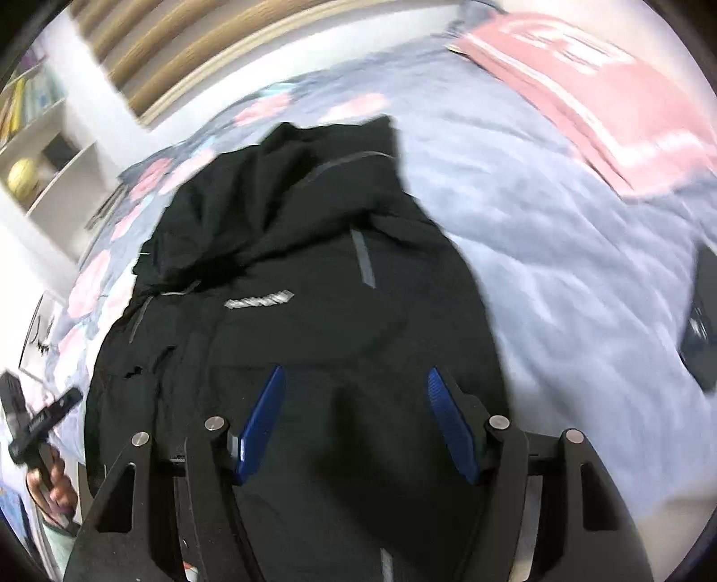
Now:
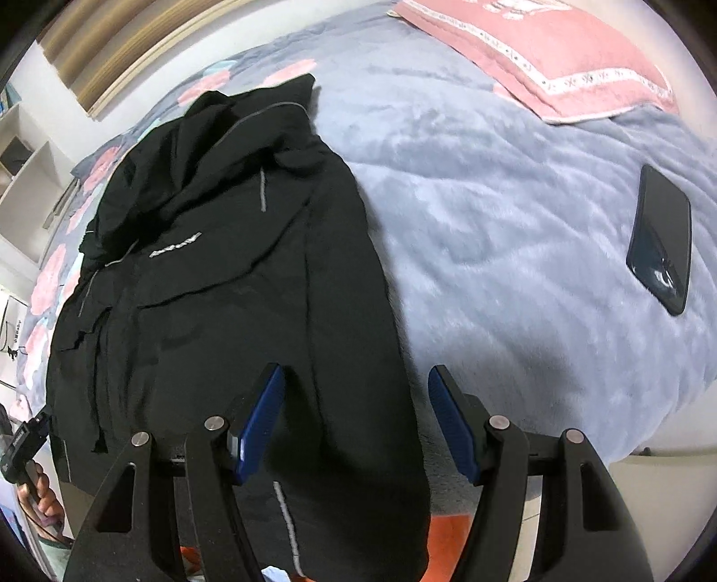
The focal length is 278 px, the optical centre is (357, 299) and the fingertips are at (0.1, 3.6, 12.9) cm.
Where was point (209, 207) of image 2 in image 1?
[296, 262]
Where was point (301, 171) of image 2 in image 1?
[405, 242]
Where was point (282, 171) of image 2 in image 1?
[378, 234]
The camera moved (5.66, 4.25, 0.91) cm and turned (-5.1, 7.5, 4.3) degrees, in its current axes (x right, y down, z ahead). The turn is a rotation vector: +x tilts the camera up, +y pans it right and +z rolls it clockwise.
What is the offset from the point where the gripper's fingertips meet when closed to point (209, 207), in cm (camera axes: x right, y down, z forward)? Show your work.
In image 1: (296, 262)
Lens distortion: too large to triangulate
Depth by eye ≈ 23.4 cm
Right of the camera ≈ -14.5 cm
Down from the camera ≈ -9.0 cm
From the fingertips = (right, down, depth) − fingertips = (-14.5, -9.0, 23.4) − (0.1, 3.6, 12.9) = (-14.6, -12.6, 10.5) cm
Between the fingers? no
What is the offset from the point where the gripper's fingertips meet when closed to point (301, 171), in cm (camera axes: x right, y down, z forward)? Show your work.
In image 1: (405, 242)
Lens distortion: too large to triangulate
Depth by eye ≈ 21.8 cm
Right of the camera ≈ -4.8 cm
Down from the camera ≈ -11.0 cm
From the fingertips = (right, down, depth) − fingertips = (-4.8, -11.0, 21.8) − (0.1, 3.6, 12.9) = (-4.9, -14.6, 8.9) cm
Between the fingers? no
